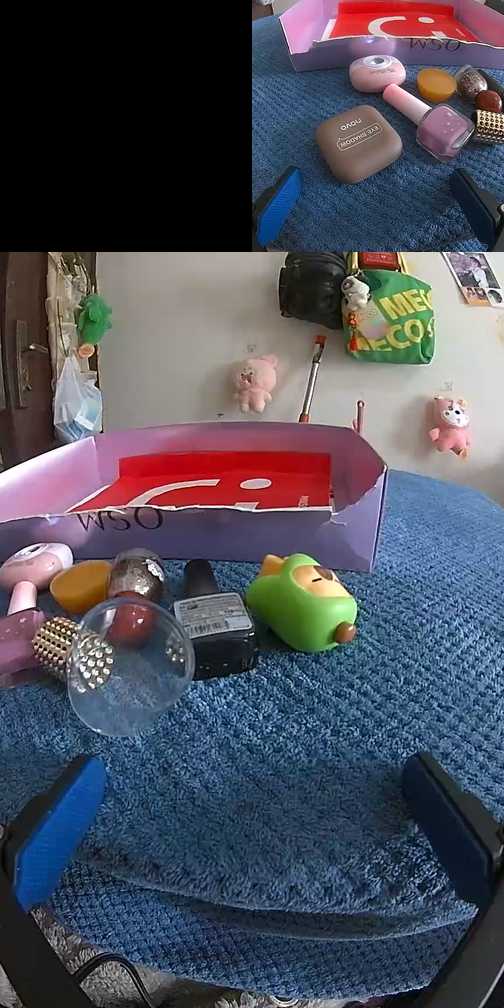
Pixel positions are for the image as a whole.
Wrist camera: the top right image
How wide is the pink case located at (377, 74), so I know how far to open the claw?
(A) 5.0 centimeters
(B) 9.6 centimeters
(A)
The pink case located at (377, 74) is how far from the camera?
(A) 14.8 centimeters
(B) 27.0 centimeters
(A)
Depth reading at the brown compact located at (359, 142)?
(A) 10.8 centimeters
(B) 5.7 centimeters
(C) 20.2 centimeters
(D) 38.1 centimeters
(A)
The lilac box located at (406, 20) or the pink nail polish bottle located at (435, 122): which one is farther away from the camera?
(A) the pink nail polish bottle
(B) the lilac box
(B)
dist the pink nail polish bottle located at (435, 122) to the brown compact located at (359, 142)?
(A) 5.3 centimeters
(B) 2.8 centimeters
(A)
